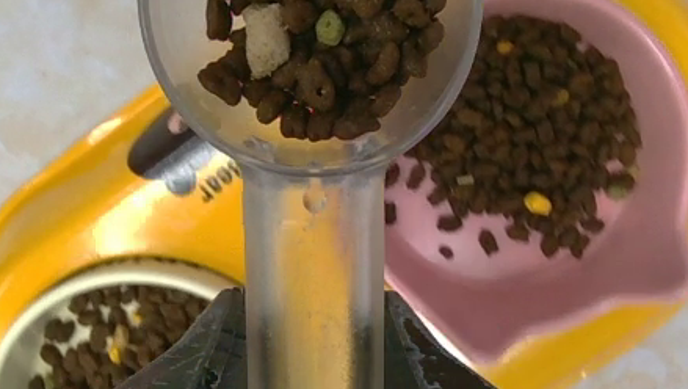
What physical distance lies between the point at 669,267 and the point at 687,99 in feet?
0.197

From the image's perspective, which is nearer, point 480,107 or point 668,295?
point 668,295

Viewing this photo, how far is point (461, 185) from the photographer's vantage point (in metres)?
0.268

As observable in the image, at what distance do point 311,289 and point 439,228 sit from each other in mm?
167

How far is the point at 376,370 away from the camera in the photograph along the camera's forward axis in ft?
0.394

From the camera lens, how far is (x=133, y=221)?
9.95 inches

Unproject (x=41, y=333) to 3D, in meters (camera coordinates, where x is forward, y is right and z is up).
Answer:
(0.272, -0.123, -0.056)

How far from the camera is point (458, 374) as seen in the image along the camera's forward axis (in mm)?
96

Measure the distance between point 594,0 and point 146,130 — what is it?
0.562 feet

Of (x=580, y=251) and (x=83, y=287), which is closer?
(x=83, y=287)

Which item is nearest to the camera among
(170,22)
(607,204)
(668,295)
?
(170,22)

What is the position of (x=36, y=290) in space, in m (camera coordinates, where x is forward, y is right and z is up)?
(0.257, -0.118, -0.037)

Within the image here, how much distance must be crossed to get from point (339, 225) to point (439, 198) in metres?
0.163

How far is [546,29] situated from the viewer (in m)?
0.257

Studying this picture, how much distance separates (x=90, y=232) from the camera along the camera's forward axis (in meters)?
0.254

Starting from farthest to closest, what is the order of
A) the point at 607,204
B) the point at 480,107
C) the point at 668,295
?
the point at 607,204
the point at 480,107
the point at 668,295

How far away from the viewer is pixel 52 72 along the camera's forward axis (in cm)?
28.7

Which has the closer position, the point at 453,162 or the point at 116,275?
the point at 116,275

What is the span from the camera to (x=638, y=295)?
24.0 centimetres

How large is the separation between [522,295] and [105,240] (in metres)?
0.164

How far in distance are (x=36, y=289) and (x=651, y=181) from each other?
24.0cm

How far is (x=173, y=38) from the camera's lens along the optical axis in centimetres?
11.2

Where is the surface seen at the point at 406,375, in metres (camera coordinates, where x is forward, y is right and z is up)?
(0.095, 0.009, -0.025)
